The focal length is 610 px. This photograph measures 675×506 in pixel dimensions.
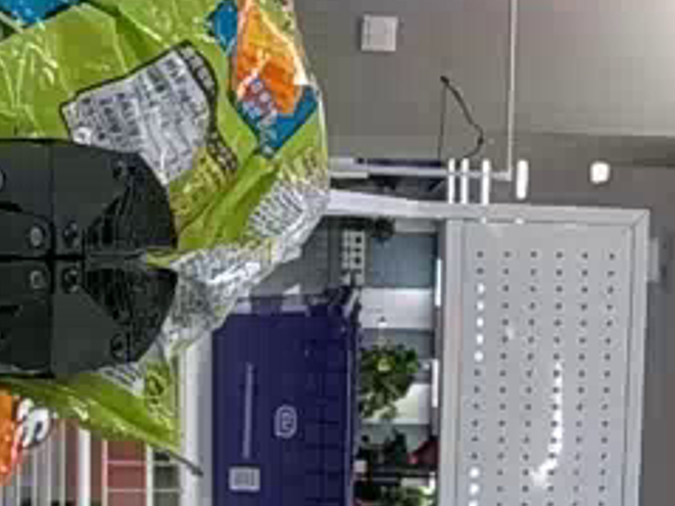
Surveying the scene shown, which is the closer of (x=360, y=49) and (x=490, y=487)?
(x=490, y=487)

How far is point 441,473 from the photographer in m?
0.574

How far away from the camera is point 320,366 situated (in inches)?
56.06

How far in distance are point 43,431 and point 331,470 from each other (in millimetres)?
1091

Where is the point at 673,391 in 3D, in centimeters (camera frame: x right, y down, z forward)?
(171.9, 70.8, 298.2)

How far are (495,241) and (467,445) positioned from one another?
0.639 feet

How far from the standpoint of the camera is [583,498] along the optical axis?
0.568m

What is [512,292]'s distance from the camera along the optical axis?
56.3cm

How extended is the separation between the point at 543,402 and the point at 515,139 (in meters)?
1.854

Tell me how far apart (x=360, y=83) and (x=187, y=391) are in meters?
1.366

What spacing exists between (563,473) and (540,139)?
188.6 cm

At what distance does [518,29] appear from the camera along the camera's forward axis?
2.168 meters

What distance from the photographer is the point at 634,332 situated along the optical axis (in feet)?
1.837

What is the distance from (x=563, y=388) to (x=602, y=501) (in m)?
0.119

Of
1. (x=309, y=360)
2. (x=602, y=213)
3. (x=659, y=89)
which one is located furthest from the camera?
(x=659, y=89)

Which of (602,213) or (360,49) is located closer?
(602,213)

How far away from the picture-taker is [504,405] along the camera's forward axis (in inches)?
22.36

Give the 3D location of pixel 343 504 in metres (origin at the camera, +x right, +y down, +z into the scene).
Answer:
(0.016, 0.590, 1.429)

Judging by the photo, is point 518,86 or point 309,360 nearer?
point 309,360

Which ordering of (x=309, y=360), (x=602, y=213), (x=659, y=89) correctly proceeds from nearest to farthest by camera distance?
1. (x=602, y=213)
2. (x=309, y=360)
3. (x=659, y=89)

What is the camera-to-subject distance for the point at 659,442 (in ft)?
10.183

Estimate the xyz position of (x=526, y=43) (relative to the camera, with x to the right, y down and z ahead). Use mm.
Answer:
(688, -757, 2167)

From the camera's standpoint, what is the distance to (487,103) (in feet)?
7.176
